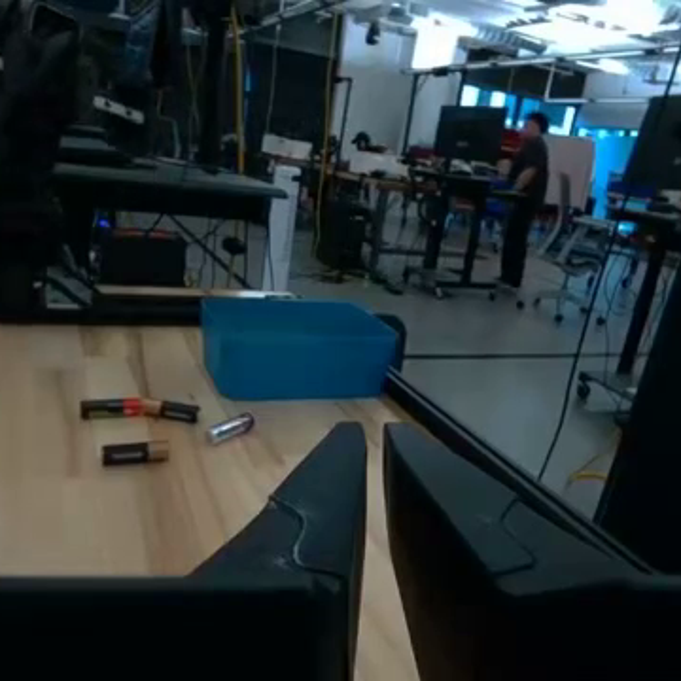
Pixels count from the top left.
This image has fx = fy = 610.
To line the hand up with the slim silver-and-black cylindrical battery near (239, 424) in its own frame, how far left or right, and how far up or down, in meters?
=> It's 0.071 m left and 0.187 m down in the gripper's frame.
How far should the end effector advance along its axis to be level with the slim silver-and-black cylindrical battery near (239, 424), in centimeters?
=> 36.2 cm along the approach axis.
